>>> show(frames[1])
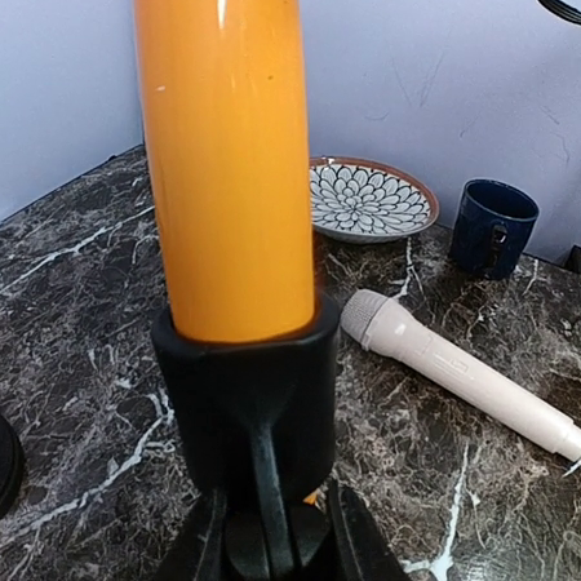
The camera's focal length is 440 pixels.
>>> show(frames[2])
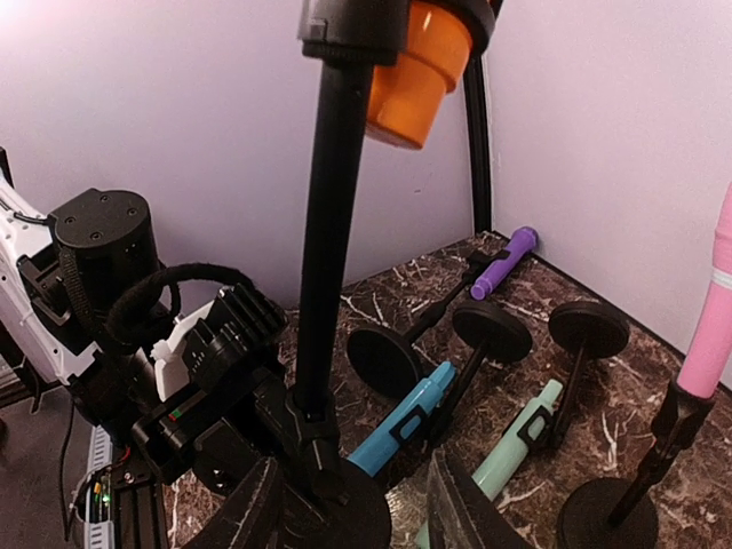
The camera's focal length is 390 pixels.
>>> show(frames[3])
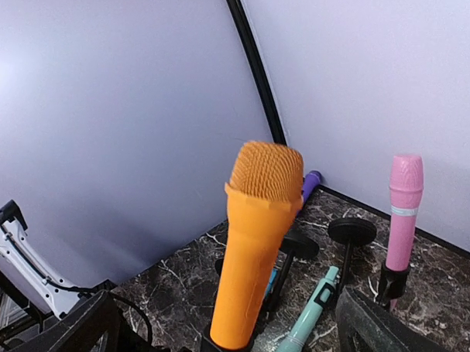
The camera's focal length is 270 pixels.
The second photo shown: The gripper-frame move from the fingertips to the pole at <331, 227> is 0.7 cm to the left, 5.5 cm up and 3.3 cm forward.
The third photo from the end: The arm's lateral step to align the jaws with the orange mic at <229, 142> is 0.9 cm to the left.
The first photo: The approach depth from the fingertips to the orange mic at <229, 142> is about 0.9 cm.
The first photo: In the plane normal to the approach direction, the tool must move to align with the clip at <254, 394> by 0.5 cm to the left and 3.5 cm up.
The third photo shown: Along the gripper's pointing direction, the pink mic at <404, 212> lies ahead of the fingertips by 15.6 cm.
